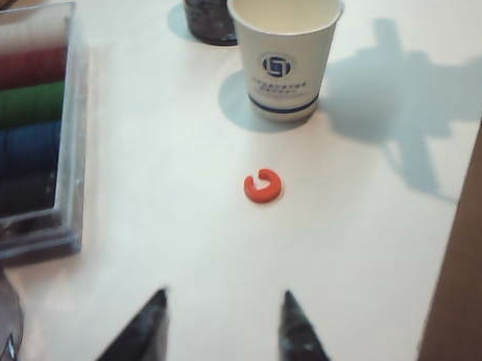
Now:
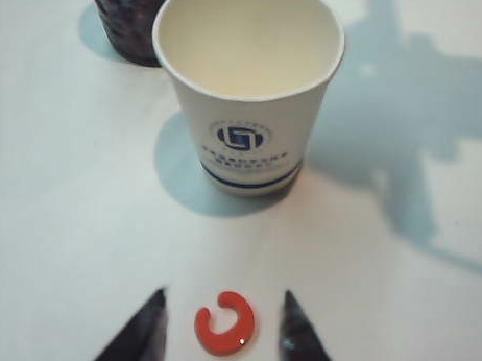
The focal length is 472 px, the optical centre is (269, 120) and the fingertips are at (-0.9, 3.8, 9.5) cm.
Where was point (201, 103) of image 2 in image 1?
[254, 42]
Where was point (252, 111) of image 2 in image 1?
[285, 43]
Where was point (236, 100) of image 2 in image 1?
[275, 35]
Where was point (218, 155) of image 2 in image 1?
[262, 83]
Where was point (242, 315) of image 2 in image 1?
[273, 182]
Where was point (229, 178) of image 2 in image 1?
[267, 104]
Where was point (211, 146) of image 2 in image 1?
[258, 76]
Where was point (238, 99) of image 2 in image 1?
[276, 34]
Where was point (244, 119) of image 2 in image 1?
[279, 51]
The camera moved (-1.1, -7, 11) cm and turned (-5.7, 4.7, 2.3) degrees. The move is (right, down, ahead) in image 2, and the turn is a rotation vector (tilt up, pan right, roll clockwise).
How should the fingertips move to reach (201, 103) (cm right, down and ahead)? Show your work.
In image 1: (254, 42)
Lens distortion: small
Corrected for the turn = (254, 42) rotated by (5.7, -4.7, -2.3) degrees = (210, -6)
Disparity in y = -6 - 103 = -109 px
Pixels from centre = -6 - 120 = -126 px
Depth = (focal length * move down - pixels from centre * move ahead) / disparity = (472 * (-7) - (-126) * 11) / (-109) = (-3304 - (-1386)) / (-109) = -1918 / (-109) = 17.6 cm
Right of the camera = (x - centre x) * depth / focal length = (201 - 269) * 17.6 / 472 = -2.5 cm
Down from the camera = (y - centre y) * depth / focal length = (103 - 120) * 17.6 / 472 = -0.6 cm
Offset = (right, down, depth) - fingertips = (-2.5, -0.6, 17.6) - (-0.9, 3.8, 9.5) = (-1.6, -4.4, 8.1) cm
Between the fingers? no
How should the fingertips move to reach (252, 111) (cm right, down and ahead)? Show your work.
In image 1: (285, 43)
Lens distortion: small
Corrected for the turn = (285, 43) rotated by (5.7, -4.7, -2.3) degrees = (242, -6)
Disparity in y = -6 - 111 = -117 px
Pixels from centre = -6 - 120 = -126 px
Depth = (focal length * move down - pixels from centre * move ahead) / disparity = (472 * (-7) - (-126) * 11) / (-117) = (-3304 - (-1386)) / (-117) = -1918 / (-117) = 16.4 cm
Right of the camera = (x - centre x) * depth / focal length = (252 - 269) * 16.4 / 472 = -0.6 cm
Down from the camera = (y - centre y) * depth / focal length = (111 - 120) * 16.4 / 472 = -0.3 cm
Offset = (right, down, depth) - fingertips = (-0.6, -0.3, 16.4) - (-0.9, 3.8, 9.5) = (0.3, -4.1, 6.9) cm
Between the fingers? no
